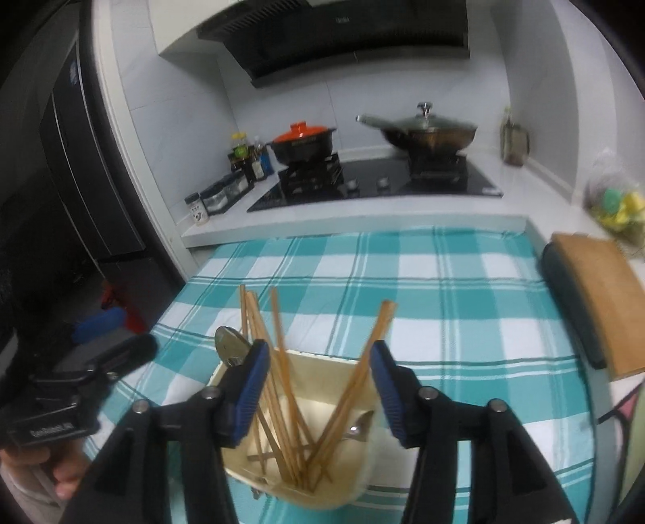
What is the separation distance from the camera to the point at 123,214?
0.69 m

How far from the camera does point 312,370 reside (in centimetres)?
22.5

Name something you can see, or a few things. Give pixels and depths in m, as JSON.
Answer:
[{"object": "metal spoon", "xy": [229, 342], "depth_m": 0.210}]

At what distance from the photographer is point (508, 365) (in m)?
0.25

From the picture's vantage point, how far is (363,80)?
29.16 inches

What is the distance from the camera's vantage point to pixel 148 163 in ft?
1.94

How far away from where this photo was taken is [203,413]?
0.07 metres

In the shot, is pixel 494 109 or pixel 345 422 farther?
pixel 494 109

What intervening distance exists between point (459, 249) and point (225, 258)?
0.59 metres

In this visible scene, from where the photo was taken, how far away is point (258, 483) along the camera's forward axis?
0.433 feet

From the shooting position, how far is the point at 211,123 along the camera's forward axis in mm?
830

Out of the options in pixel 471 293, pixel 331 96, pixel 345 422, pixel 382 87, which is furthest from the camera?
pixel 331 96

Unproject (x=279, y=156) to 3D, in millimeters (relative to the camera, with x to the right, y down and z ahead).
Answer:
(-130, -413, 757)

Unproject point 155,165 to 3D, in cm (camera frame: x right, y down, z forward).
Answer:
(-53.2, -37.1, 61.6)

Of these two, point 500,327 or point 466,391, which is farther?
point 500,327

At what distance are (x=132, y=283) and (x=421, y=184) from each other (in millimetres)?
1362

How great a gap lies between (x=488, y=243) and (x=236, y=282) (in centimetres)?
58.0

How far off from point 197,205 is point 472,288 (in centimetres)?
81.3
